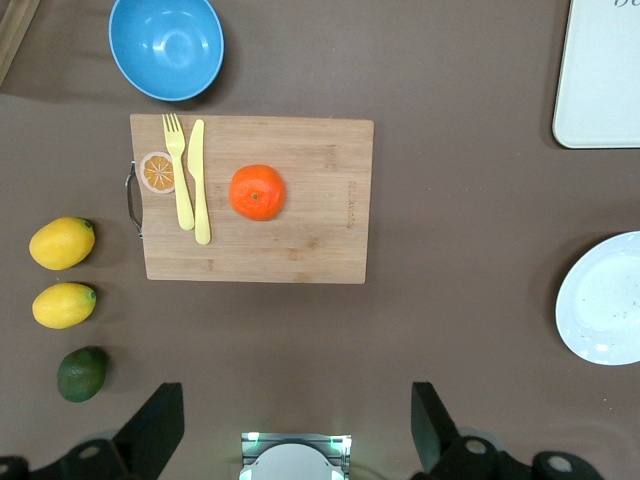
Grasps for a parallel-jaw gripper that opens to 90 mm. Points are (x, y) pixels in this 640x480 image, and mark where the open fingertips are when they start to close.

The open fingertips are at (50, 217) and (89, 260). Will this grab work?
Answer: Yes

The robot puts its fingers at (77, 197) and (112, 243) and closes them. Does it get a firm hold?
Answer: No

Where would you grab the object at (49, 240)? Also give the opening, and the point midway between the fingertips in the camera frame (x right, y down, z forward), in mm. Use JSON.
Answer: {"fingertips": [[50, 214], [83, 268]], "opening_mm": 87, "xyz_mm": [-365, -3, 548]}

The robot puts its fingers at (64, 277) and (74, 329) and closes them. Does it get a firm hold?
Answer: Yes

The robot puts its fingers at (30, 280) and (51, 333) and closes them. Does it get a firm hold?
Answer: No

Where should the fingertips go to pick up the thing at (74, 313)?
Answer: [[47, 279], [88, 324]]

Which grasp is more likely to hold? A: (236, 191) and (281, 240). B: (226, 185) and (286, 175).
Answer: B

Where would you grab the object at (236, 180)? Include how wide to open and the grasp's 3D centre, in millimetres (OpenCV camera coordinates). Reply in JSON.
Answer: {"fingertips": [[232, 168], [282, 214]], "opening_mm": 90, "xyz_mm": [-87, -70, 522]}

